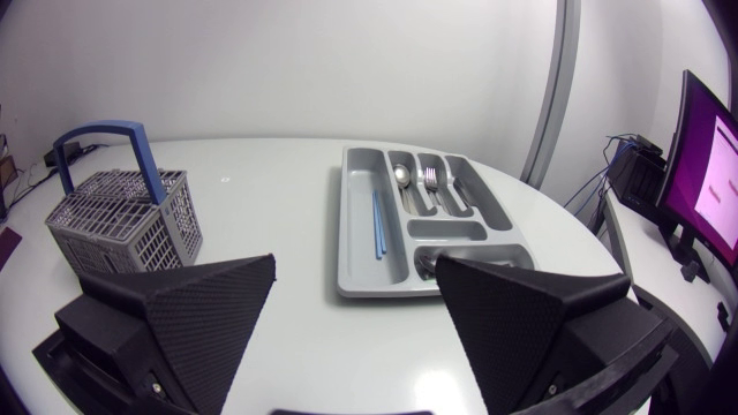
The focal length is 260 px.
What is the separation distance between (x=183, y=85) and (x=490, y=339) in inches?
35.18

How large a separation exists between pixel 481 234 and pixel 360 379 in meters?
0.272

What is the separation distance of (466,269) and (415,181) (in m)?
0.432

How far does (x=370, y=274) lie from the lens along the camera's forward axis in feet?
1.086

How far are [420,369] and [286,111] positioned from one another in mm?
707

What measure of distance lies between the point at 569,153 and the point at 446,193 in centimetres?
79.4

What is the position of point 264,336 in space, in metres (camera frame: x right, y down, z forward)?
(-0.100, 0.151, 0.238)

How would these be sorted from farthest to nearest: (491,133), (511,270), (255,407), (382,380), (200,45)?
(491,133)
(200,45)
(382,380)
(255,407)
(511,270)

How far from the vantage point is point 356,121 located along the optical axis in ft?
2.479

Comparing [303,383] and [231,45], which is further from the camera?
[231,45]

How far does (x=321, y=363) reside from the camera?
8.63 inches

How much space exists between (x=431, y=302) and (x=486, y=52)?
2.413 feet

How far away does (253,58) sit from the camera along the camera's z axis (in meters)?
0.623

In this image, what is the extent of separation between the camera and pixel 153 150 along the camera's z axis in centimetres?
63.6

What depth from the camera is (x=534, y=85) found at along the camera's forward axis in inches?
27.84

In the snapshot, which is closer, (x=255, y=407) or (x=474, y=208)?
(x=255, y=407)

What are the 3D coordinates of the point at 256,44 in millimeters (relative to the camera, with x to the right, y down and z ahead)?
(-282, -415, 601)

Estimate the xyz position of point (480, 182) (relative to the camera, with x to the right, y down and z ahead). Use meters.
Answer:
(0.247, -0.023, 0.493)

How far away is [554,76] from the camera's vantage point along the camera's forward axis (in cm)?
48.5

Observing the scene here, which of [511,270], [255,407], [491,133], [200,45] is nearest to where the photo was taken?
[511,270]

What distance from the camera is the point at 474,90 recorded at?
71.9cm

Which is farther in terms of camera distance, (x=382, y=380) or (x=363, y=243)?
(x=363, y=243)

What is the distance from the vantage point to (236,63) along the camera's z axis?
62.4 centimetres
